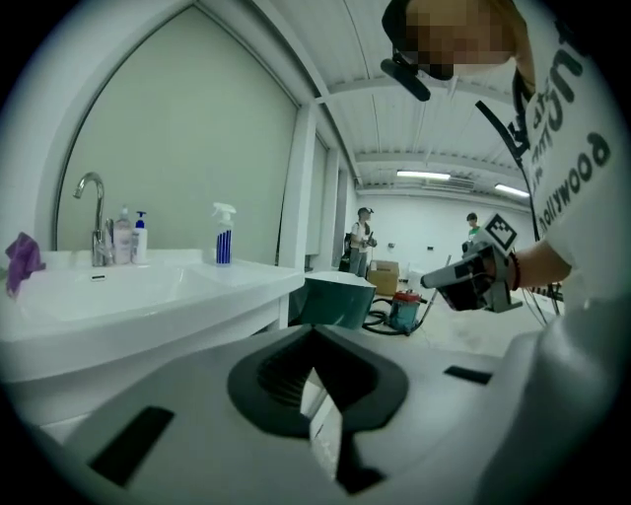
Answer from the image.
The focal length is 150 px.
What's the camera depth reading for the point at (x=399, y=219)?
3.81 meters.

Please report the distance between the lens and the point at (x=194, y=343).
0.18 meters.

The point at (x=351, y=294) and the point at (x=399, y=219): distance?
3.85 meters.

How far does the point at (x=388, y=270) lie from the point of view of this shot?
2.67 meters.

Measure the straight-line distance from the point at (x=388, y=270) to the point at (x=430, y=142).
2.48 meters.

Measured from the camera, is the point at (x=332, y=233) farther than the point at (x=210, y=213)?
Yes.

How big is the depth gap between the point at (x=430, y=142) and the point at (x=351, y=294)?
0.96 meters.

